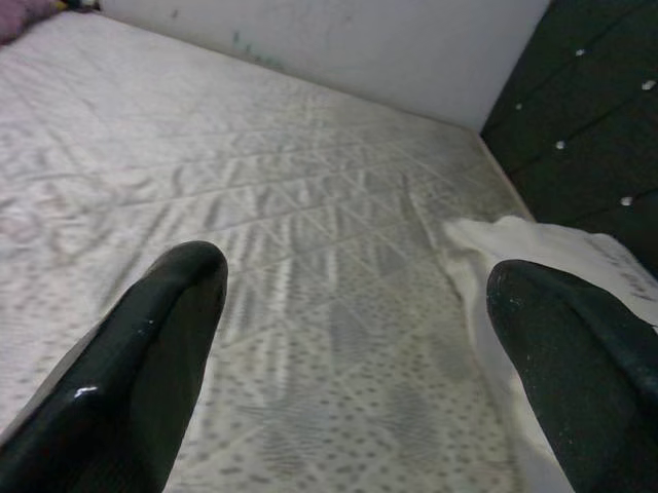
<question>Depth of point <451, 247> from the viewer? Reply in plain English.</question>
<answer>From the lens, point <451, 247> is about 72.6 centimeters away.</answer>
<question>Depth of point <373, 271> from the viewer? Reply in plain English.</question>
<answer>From the lens, point <373, 271> is about 70.3 centimeters away.</answer>
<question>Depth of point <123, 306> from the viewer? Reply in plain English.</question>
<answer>From the lens, point <123, 306> is about 6.9 centimeters away.</answer>
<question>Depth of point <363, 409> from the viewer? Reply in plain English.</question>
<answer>From the lens, point <363, 409> is about 49.7 centimeters away.</answer>
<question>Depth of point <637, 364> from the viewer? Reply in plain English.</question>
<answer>From the lens, point <637, 364> is about 6.0 centimeters away.</answer>
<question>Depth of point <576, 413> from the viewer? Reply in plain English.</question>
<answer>From the lens, point <576, 413> is about 7.1 centimeters away.</answer>
